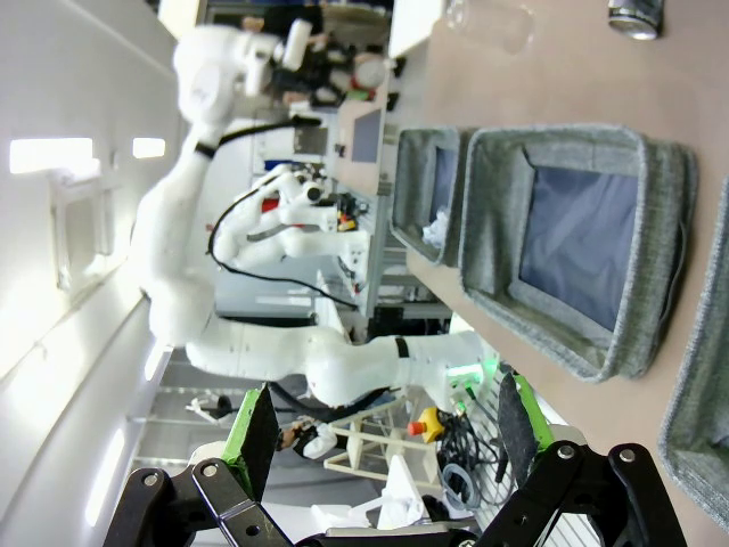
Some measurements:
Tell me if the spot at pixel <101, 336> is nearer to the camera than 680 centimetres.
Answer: Yes
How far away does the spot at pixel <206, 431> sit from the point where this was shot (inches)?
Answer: Roughly 146.8 inches.
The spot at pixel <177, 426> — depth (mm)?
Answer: Looks like 3677 millimetres.
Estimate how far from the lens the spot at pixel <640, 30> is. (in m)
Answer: About 0.282 metres.
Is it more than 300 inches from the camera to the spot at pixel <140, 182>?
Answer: No
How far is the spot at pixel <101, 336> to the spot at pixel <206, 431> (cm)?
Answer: Estimated: 141.0 centimetres.
